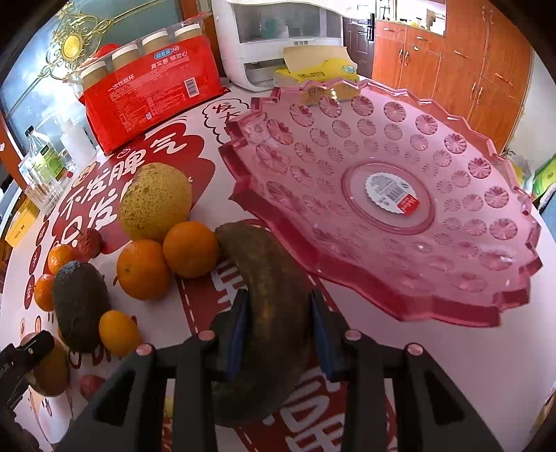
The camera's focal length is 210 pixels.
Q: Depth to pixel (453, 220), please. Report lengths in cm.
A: 14.4
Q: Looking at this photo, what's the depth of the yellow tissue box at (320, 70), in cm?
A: 27.2
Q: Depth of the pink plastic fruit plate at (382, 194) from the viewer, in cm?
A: 17.6
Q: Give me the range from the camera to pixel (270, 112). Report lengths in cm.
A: 16.5
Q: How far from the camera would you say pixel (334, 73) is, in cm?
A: 27.2
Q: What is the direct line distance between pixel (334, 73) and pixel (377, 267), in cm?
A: 35.4
